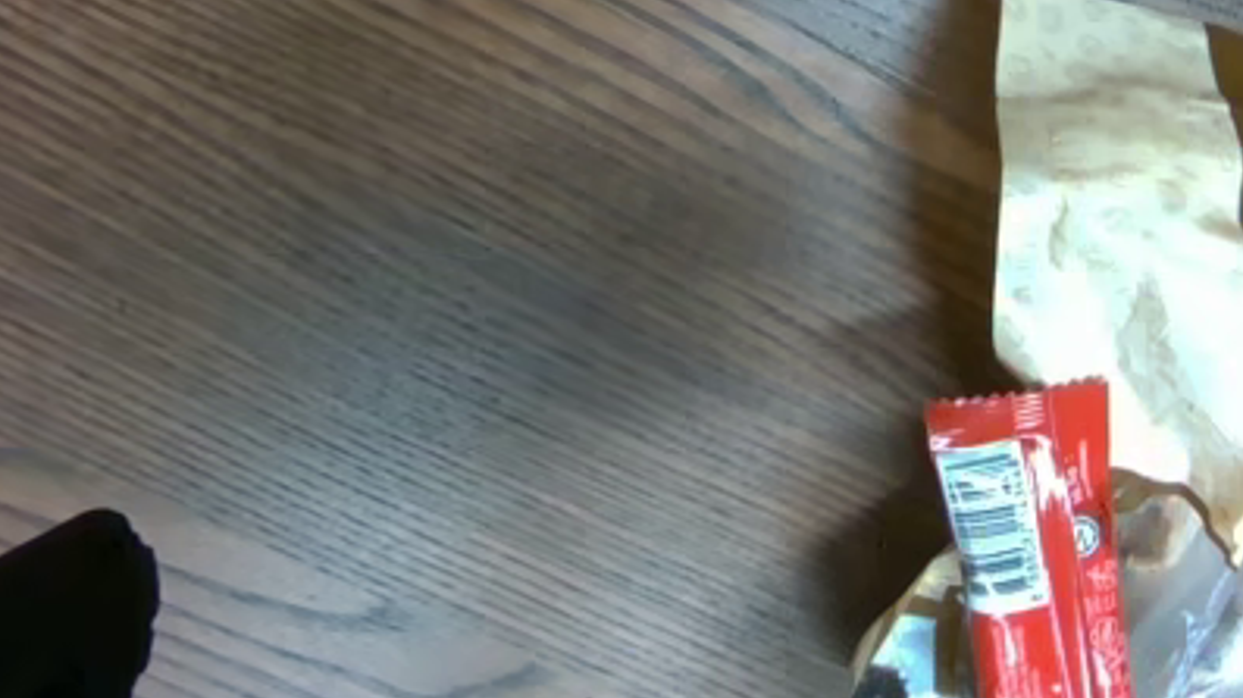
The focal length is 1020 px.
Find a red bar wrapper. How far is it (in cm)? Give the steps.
Pixel: (1016, 442)
Edge pixels: (970, 589), (1117, 576)
Apparent size = √((1117 − 970)² + (589 − 576)²) = 148 px
Real size ≈ 2.8 cm
Depth = focal length × real size ÷ apparent size = 1020 × 2.8 ÷ 148 = 19.3 cm
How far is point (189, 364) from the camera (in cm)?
22.6
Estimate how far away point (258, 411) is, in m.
0.229
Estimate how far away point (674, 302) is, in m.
0.226
